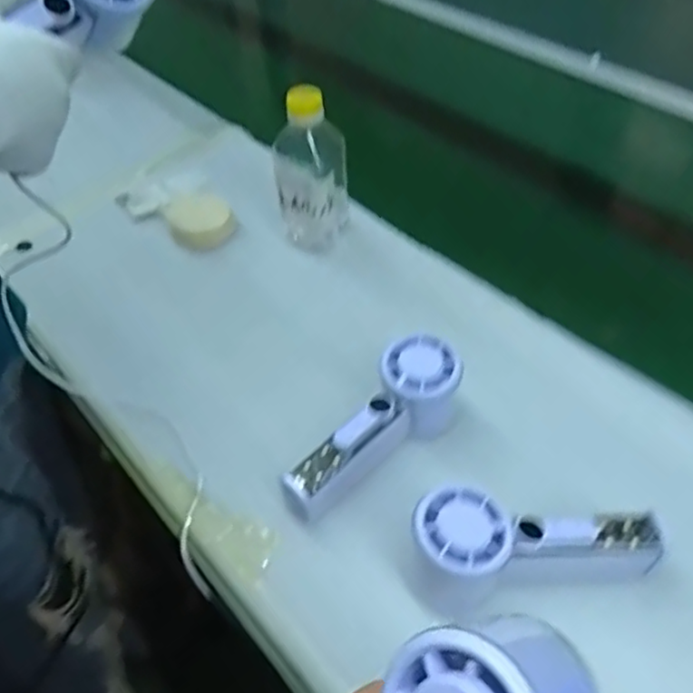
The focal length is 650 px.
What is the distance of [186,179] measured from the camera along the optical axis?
0.709 metres

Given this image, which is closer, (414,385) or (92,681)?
(414,385)

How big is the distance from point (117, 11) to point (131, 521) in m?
0.812

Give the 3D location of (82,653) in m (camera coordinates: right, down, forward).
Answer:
(-0.249, 0.289, 0.609)

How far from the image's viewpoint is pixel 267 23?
130.3 cm

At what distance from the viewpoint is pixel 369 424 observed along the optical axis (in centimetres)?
43.9

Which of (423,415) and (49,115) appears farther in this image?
(423,415)

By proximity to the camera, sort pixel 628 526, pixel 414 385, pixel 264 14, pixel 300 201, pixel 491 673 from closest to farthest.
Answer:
pixel 491 673, pixel 628 526, pixel 414 385, pixel 300 201, pixel 264 14

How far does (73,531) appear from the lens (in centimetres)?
63.4

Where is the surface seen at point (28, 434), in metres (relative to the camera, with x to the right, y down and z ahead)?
(-0.271, 0.075, 0.551)

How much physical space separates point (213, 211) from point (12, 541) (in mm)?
341

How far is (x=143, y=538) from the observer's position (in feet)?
3.427

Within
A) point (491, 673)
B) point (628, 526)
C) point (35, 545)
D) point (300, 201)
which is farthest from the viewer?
point (300, 201)

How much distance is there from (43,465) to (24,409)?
0.187 ft

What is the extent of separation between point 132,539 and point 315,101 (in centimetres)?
78.1

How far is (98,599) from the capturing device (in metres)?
0.677

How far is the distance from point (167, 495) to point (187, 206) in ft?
1.072

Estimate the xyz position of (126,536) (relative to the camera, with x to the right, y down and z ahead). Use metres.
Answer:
(-0.348, 0.301, 1.025)

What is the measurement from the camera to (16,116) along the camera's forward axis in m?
0.342

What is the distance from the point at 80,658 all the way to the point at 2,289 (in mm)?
365

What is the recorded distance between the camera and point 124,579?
981 millimetres

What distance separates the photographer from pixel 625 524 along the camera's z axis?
0.399m

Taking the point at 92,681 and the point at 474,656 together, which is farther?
the point at 92,681
